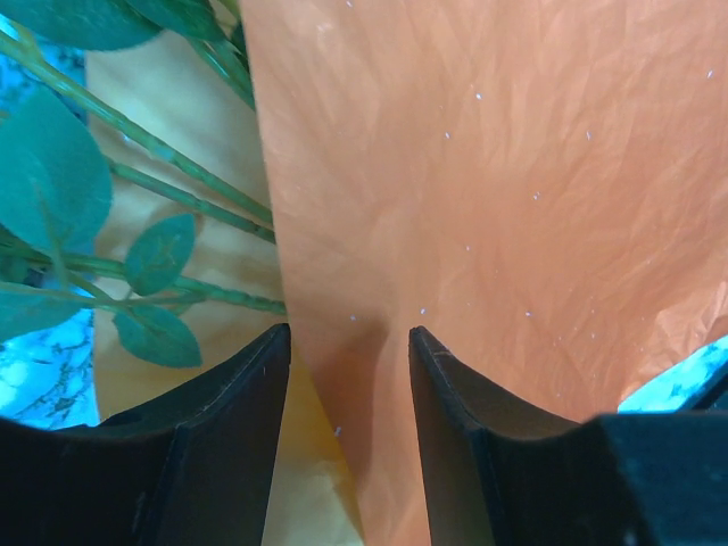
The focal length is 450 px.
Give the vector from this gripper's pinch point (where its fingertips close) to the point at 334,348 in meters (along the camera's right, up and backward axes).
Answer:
(-0.006, -0.008, -0.024)

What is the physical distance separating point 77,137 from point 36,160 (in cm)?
1.3

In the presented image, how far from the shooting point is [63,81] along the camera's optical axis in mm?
121

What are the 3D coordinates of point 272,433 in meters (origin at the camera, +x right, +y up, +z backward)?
(-0.026, -0.043, -0.122)

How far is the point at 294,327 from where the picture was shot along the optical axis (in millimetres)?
164

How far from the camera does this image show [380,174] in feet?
0.548

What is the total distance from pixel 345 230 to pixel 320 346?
0.148 feet

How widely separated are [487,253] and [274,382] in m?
0.121

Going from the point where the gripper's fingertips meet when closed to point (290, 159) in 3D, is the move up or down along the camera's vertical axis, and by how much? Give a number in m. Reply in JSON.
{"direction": "up", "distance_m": 0.058}

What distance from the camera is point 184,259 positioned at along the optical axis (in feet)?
0.524

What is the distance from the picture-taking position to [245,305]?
17.7 centimetres

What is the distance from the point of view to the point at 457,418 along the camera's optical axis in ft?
0.246

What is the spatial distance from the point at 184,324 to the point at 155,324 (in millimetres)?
11

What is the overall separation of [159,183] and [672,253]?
255 millimetres

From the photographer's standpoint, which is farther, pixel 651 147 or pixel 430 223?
pixel 651 147

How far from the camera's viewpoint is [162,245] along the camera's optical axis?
0.153 m

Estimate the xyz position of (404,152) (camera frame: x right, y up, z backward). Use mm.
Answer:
(14, 48, -170)

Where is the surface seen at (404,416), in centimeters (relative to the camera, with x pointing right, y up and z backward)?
(1.6, -6.1, -19.5)

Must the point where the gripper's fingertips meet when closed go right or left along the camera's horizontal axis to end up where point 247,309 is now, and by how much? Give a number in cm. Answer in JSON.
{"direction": "left", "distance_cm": 4.2}

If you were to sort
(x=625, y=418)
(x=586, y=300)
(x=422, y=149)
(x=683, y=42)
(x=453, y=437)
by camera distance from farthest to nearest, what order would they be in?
(x=586, y=300) > (x=683, y=42) > (x=422, y=149) > (x=453, y=437) > (x=625, y=418)

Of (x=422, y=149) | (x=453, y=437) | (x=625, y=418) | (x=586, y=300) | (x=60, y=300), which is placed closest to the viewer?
(x=625, y=418)

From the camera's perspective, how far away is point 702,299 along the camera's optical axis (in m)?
0.259

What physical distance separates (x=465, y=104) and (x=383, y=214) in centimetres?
5.6

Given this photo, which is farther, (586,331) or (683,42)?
(586,331)

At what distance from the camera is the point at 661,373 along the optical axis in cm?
27.8

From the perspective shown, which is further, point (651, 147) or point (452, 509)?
point (651, 147)

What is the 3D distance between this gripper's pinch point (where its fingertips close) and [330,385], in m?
0.037
